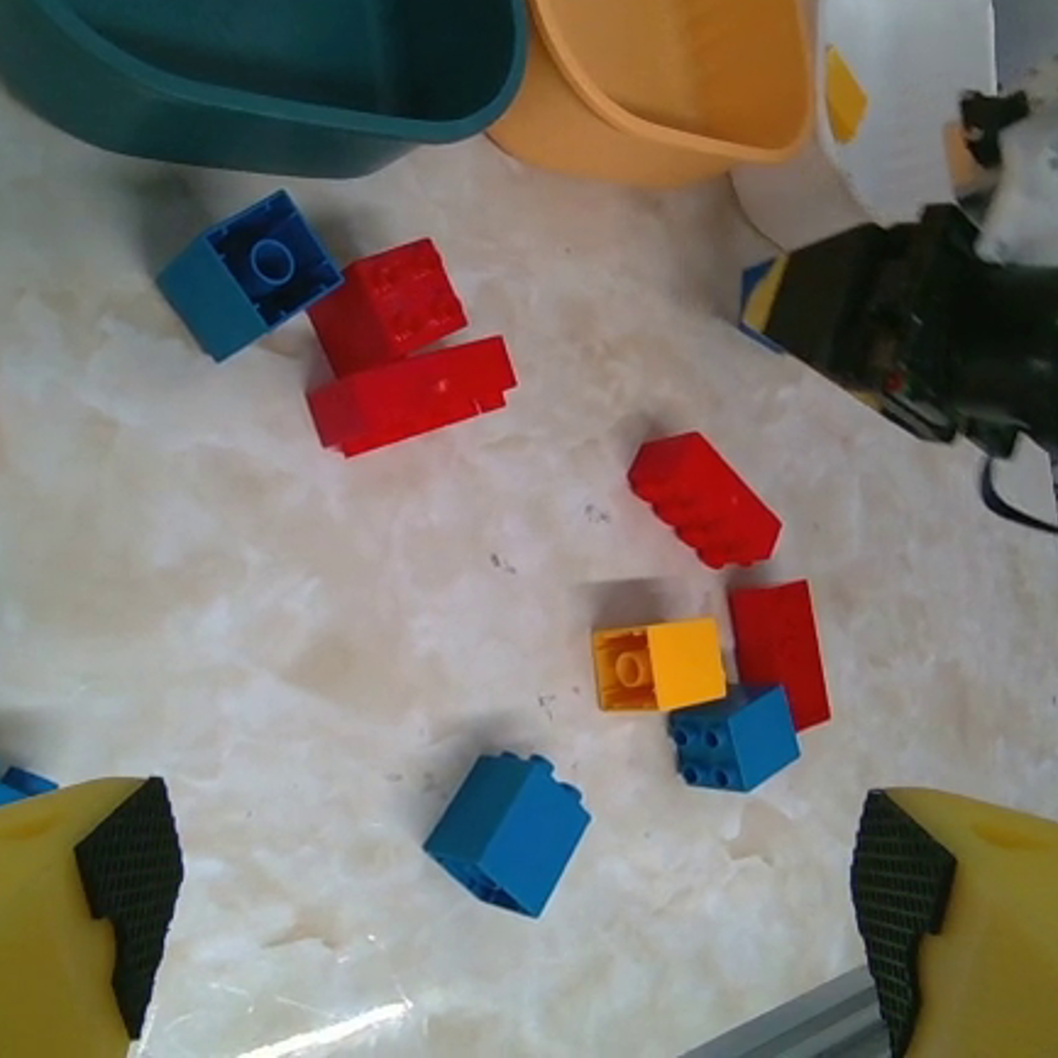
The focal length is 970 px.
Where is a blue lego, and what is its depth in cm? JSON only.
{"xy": [511, 827], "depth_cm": 30.5}
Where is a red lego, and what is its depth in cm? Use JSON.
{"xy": [680, 472], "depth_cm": 38.4}
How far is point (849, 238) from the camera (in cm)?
36.6
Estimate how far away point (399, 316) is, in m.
0.298
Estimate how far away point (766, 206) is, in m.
0.468
